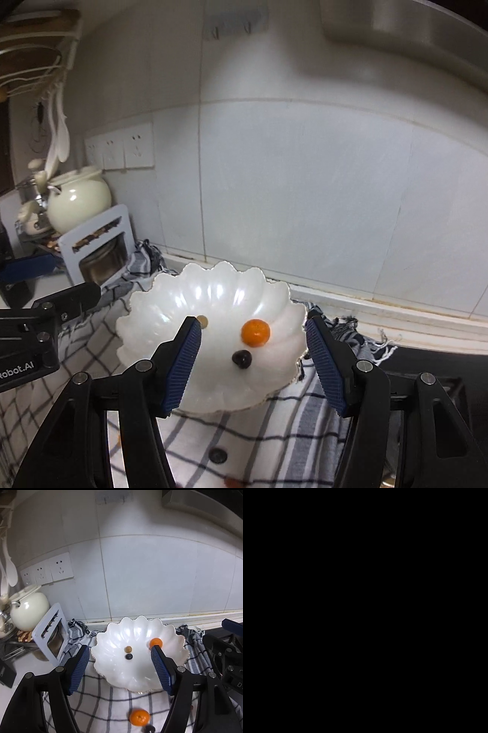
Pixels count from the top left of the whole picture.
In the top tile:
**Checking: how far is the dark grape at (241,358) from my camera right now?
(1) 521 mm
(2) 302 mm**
2

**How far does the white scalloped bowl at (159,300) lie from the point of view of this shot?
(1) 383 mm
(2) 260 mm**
1

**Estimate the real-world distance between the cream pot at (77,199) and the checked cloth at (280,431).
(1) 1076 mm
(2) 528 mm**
2

